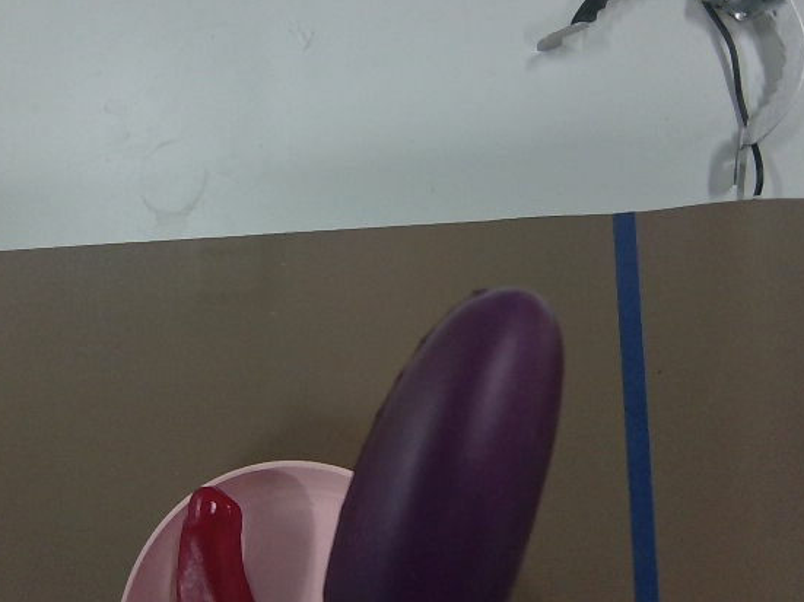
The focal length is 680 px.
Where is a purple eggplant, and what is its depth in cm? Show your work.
Position in the image: (438, 510)
Opposite edges: (365, 442), (540, 488)
Size in the image = √((540 - 365)² + (488 - 442)²) = 181 px
Actual size ≈ 3.5 cm
Depth = focal length × actual size / size in the image = 680 × 3.5 / 181 = 13.1 cm
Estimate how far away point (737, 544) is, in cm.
30.2
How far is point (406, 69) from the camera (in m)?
0.48
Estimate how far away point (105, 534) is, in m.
0.39
